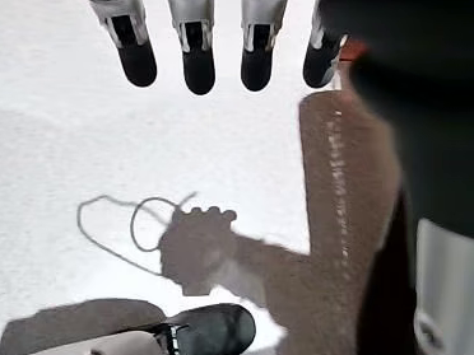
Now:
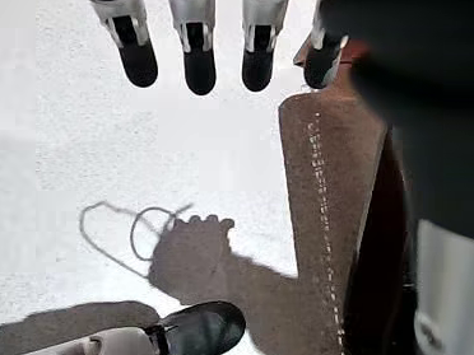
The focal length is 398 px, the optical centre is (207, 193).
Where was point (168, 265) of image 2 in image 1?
[178, 260]
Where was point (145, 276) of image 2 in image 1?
[155, 273]
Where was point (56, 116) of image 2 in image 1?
[73, 101]
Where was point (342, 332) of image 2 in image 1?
[356, 340]
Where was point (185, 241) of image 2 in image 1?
[198, 236]
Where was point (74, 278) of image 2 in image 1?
[83, 268]
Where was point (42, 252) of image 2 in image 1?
[52, 240]
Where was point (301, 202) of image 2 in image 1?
[318, 203]
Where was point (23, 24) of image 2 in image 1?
[43, 6]
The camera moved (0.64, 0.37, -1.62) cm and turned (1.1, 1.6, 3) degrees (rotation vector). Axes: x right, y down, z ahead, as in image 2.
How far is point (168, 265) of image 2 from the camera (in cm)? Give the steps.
Match in image 1: (178, 260)
Lens distortion: small
Without the rotation = (178, 260) rotated by (-1.1, -1.6, -3) degrees = (170, 270)
Shift in y = 270 - 265 = 5 px, too small to triangulate
Estimated depth ~ 52.1 cm
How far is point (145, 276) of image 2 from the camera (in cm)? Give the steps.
Match in image 1: (155, 273)
Lens distortion: small
Without the rotation = (155, 273) rotated by (-1.1, -1.6, -3) degrees = (148, 284)
Shift in y = 284 - 276 = 8 px, too small to triangulate
Estimated depth ~ 51.5 cm
